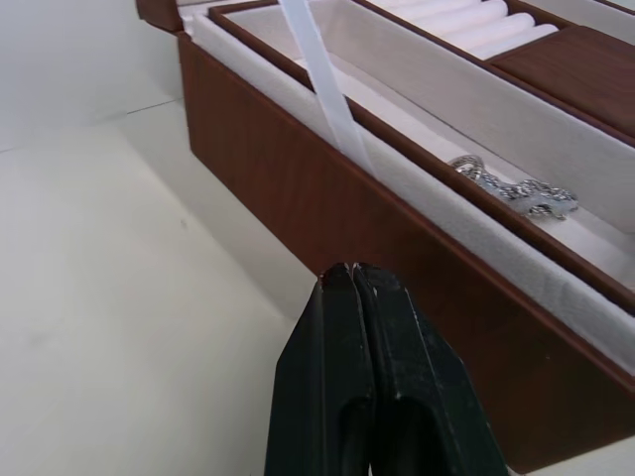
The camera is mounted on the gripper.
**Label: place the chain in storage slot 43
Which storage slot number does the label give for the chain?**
The label gives storage slot 43 for the chain.

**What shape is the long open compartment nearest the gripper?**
Long and rectangular

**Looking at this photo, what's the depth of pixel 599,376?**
0.074 metres

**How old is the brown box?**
The photo can't show how old the box is.

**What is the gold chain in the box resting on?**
The chain is silver-coloured, not gold, and it rests on the pale lining of the compartment.

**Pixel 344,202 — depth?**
0.109 metres

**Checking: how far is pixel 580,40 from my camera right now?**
0.167 metres

